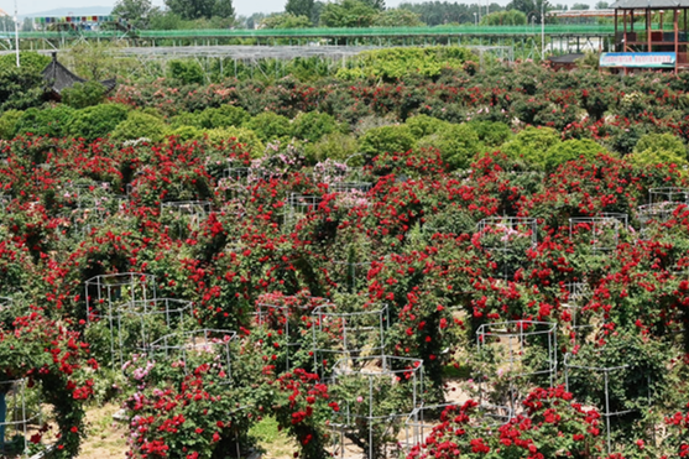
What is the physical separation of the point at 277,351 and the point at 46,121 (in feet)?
98.0

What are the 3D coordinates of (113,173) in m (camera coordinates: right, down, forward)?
(-5.65, -1.36, 30.85)

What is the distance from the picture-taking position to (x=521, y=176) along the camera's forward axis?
26.7m

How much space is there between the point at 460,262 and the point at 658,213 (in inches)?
358

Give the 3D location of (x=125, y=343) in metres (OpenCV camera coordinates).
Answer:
(-3.40, 1.79, 19.50)

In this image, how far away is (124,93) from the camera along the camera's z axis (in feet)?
175

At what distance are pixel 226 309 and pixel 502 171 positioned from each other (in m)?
10.5

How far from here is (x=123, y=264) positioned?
832 inches

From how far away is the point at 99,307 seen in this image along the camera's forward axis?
20724 mm

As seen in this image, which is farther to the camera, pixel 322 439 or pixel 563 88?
pixel 563 88

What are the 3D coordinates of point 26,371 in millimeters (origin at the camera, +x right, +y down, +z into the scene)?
(-3813, 1724, 15140)

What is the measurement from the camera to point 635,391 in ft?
46.5

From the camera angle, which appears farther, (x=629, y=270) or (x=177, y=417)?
(x=629, y=270)

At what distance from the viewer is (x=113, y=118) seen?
42.4 metres

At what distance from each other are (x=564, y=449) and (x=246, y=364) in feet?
13.9

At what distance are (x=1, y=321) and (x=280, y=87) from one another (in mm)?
35730

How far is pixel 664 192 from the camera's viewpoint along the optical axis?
27.5 metres

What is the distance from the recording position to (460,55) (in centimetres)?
6817

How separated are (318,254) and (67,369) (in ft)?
24.9

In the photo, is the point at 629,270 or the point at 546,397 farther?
the point at 629,270

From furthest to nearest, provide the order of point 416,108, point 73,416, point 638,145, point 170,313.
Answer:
1. point 416,108
2. point 638,145
3. point 170,313
4. point 73,416

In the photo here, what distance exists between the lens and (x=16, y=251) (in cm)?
2015

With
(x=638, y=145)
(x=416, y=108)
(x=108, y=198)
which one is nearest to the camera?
(x=108, y=198)
